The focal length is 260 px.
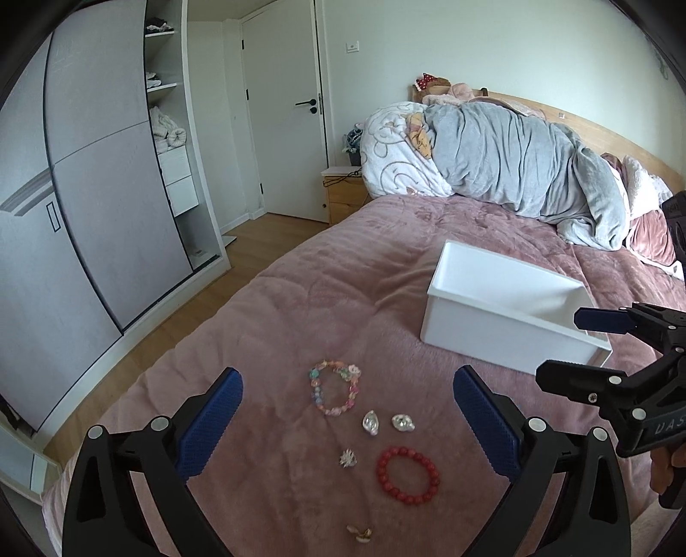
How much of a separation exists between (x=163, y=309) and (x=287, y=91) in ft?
5.733

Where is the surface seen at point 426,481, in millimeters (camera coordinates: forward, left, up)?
(221, -86, -198)

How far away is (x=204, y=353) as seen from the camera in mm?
340

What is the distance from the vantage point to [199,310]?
1.342 metres

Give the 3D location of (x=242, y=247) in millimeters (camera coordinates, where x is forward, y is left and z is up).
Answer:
(1891, 796, 374)

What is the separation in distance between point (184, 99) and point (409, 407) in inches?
66.05

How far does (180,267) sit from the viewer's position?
1335 mm

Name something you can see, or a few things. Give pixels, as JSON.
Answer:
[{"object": "pastel bracelet", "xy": [335, 387]}, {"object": "red bracelet", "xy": [407, 475]}]

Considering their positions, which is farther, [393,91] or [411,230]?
[393,91]

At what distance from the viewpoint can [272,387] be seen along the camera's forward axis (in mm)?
313

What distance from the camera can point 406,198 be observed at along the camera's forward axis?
84.0 centimetres

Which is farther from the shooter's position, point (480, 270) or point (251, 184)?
point (251, 184)

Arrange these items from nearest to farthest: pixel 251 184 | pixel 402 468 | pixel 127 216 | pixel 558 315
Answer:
1. pixel 402 468
2. pixel 558 315
3. pixel 127 216
4. pixel 251 184

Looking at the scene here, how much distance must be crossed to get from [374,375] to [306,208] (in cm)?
203.2

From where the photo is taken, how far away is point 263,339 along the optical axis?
14.34 inches

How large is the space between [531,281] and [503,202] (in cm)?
60.4

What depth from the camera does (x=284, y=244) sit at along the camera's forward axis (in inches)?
73.41

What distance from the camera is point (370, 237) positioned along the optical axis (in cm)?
58.4
